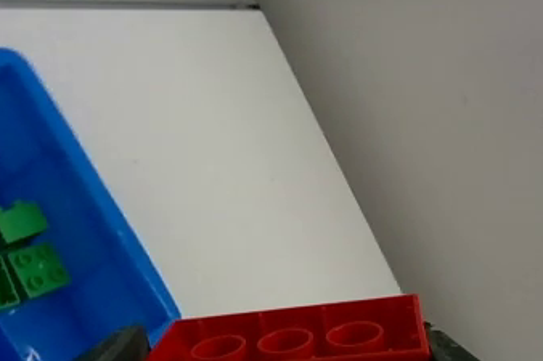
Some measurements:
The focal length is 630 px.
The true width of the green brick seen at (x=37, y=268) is 1.2 in.
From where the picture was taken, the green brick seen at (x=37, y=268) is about 15.9 in away.
